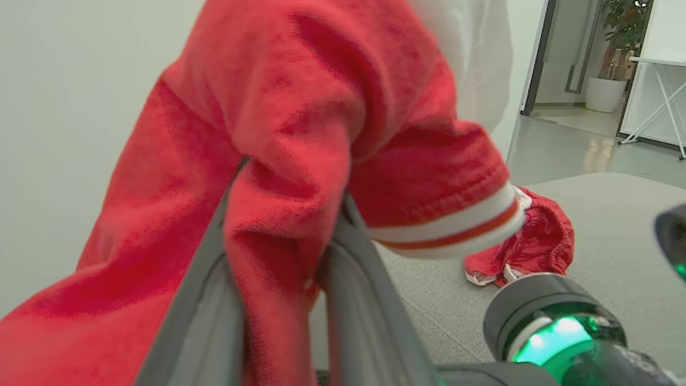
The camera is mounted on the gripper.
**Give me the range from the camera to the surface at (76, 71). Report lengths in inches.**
roughly 23.2 inches

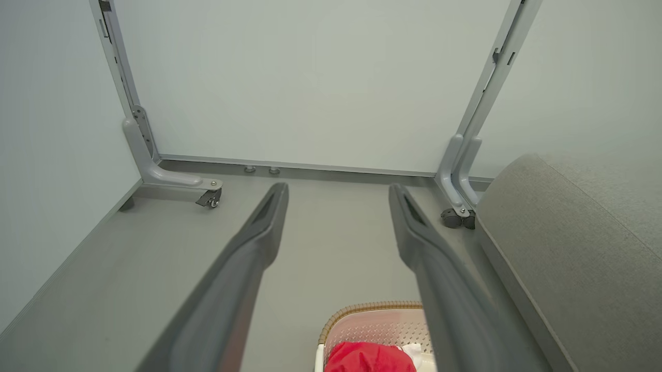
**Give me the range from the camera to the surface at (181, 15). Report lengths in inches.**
roughly 22.9 inches

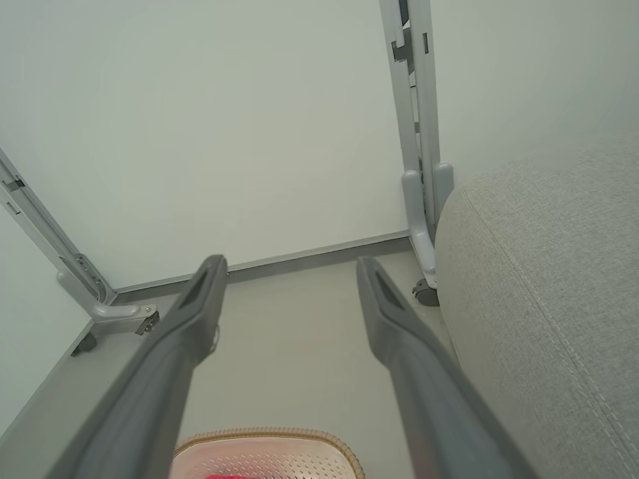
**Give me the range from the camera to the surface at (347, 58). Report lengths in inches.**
roughly 25.3 inches

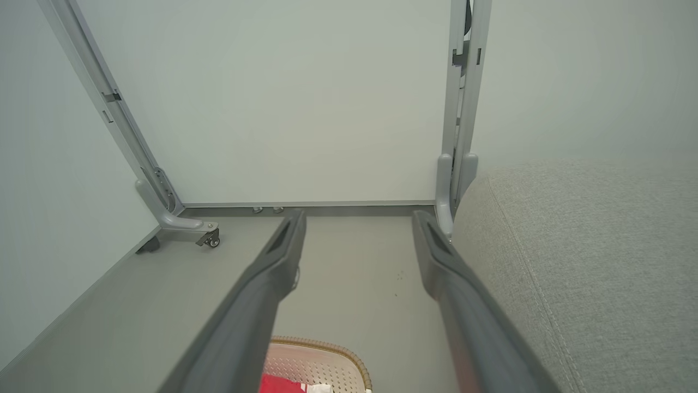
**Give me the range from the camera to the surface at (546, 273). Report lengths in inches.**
roughly 11.2 inches

